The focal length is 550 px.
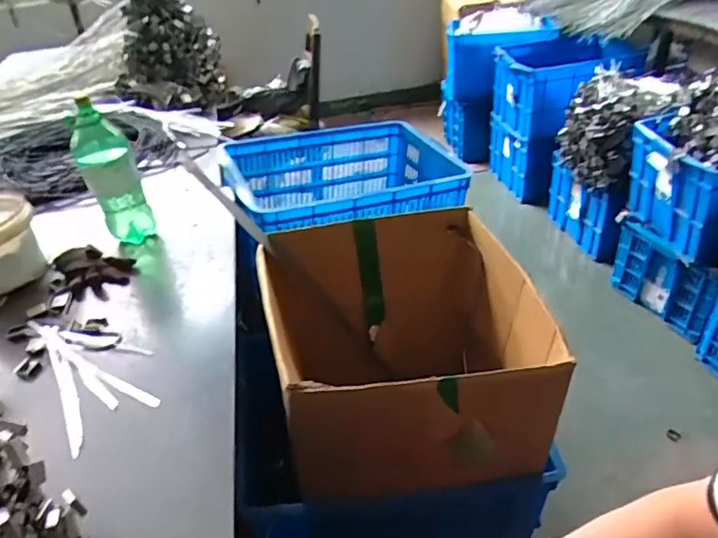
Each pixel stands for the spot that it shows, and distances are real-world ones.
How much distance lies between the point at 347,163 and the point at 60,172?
0.877 meters

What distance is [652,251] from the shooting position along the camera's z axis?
2.036 meters

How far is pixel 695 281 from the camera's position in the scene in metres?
1.879

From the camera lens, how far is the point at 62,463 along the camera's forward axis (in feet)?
2.532

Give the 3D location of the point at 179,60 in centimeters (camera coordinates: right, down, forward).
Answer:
(-77.6, -89.9, 235.5)

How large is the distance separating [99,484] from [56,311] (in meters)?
0.445

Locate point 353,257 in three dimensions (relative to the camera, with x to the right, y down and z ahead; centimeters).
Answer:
(-1.3, -2.7, 125.1)

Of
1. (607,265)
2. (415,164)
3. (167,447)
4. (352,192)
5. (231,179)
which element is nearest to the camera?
(167,447)

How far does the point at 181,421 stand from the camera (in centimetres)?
83.6

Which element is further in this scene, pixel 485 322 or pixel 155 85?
pixel 155 85

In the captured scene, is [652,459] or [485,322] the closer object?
[485,322]

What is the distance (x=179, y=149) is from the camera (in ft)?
5.619

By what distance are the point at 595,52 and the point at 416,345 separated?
6.413ft

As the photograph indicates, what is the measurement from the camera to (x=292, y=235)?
1.183 meters

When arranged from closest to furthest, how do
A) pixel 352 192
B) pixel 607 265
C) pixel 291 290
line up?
pixel 291 290
pixel 352 192
pixel 607 265

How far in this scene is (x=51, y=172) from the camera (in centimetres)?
161.0

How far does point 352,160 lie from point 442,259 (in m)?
0.662

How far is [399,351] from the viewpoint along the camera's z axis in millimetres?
1412

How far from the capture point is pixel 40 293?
3.737 ft

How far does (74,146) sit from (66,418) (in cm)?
60.4

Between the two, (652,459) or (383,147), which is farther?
(383,147)

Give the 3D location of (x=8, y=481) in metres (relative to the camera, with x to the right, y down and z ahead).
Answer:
(-0.384, 0.233, 0.598)

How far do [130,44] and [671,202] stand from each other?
2.102 meters
